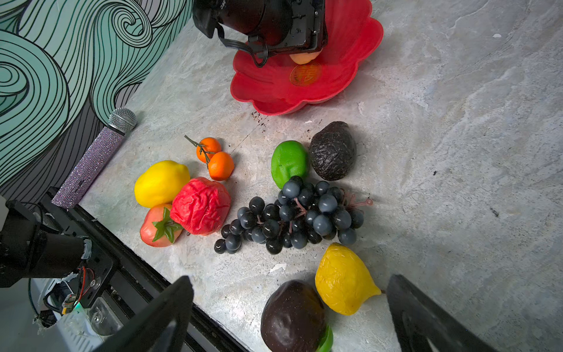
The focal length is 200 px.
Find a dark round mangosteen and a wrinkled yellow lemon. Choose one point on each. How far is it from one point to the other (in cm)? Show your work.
Dark round mangosteen: at (291, 315), depth: about 16.5 cm
Wrinkled yellow lemon: at (343, 279), depth: about 16.8 cm
Offset in the image plane: about 5.2 cm
Depth offset = 16.8 - 16.5 = 0.3 cm
Total distance = sqrt(offset in the image plane^2 + depth offset^2) = sqrt(5.2^2 + 0.3^2) = 5.2 cm
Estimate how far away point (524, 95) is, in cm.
22.6
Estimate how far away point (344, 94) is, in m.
0.32
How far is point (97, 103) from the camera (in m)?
0.56
